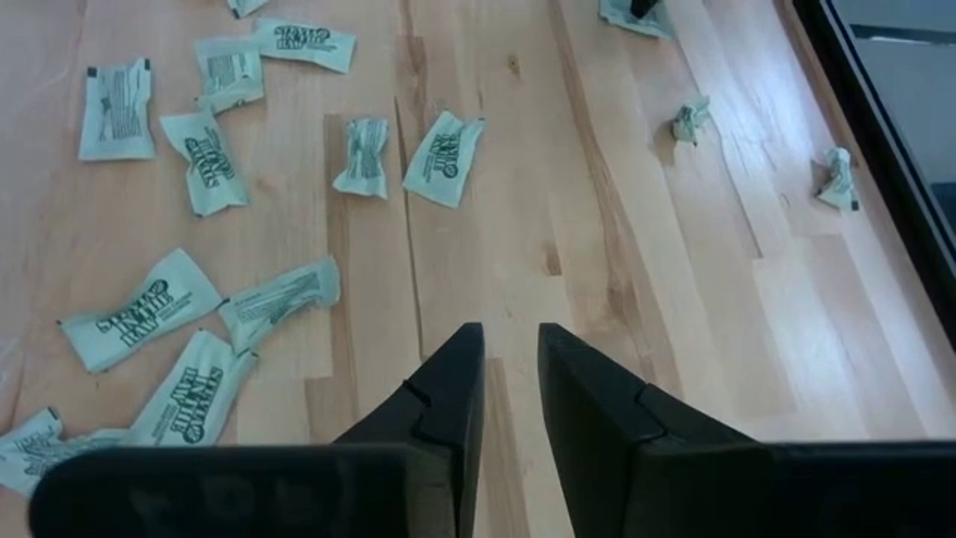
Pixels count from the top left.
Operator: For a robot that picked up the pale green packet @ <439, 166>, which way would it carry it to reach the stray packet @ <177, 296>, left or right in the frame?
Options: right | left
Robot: left
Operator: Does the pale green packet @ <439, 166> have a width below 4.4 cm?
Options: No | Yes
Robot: Yes
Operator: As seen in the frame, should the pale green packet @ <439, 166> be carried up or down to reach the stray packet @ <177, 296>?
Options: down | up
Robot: down
